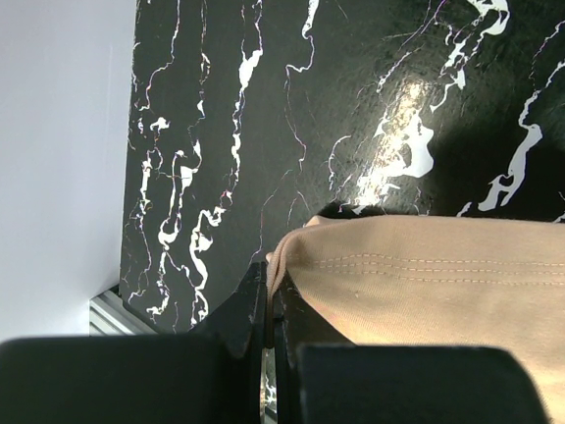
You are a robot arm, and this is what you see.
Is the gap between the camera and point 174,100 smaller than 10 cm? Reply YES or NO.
NO
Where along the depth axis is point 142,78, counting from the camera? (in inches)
Around 12.5 in.
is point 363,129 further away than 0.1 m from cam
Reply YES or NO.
YES
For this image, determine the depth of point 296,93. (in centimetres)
I'd estimate 25.6 cm.
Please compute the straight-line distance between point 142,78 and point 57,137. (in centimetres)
Estimated: 9.3 cm.
